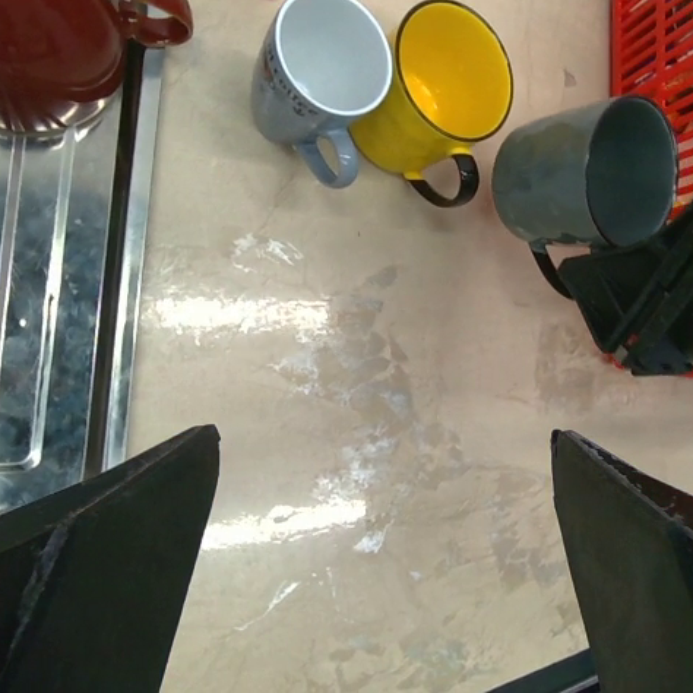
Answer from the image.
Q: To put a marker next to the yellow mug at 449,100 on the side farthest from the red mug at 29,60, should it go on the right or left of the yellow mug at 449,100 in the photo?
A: right
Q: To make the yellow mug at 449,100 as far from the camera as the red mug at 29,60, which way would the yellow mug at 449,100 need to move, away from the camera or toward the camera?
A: toward the camera
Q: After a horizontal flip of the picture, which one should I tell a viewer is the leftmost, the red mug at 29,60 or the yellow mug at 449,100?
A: the yellow mug
